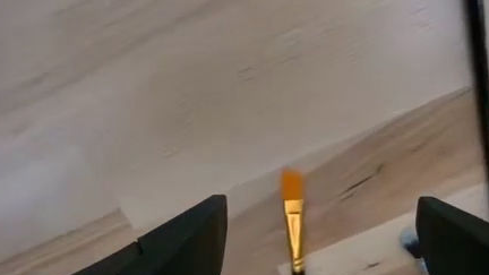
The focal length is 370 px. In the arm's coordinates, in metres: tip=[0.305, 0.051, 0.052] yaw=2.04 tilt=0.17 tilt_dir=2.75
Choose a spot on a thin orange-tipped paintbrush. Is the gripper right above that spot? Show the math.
Thin orange-tipped paintbrush: at (292, 181)
Where the gripper would land: (296, 172)
Error right in the image ≈ -0.002 m
Error up in the image ≈ -0.004 m
Image right, in the arm's axes = (cos(yaw), sin(yaw)) = (cos(2.04), sin(2.04)) = (-0.452, 0.892)
Image up, in the arm's axes = (-sin(yaw), cos(yaw)) = (-0.892, -0.452)
Move = error right * image right + error up * image up = -0.002 * (-0.452, 0.892) + (-0.004) * (-0.892, -0.452) = (0.004, 0.000) m
Goal = tip + move = (0.305, 0.051) + (0.004, 0.000) = (0.309, 0.051) m
Length of the move = sqrt(0.004^2 + 0.000^2) = 0.004 m
Lined up (within 0.02 m)? 0.004 < 0.02, so yes
